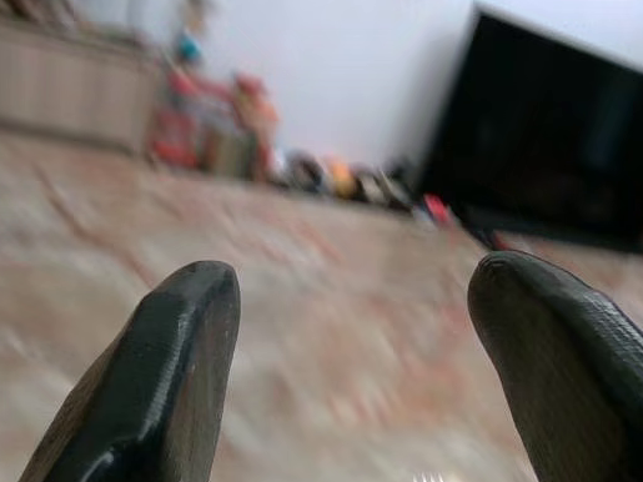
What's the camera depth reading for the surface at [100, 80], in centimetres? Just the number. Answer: 92.0
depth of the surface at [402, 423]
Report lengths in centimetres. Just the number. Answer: 40.5
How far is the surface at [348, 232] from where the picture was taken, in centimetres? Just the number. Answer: 89.2
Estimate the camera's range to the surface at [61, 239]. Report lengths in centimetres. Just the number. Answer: 56.7
